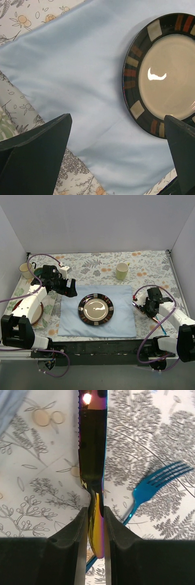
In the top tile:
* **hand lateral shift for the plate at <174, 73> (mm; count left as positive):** -105
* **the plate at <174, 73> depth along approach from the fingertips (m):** 0.15
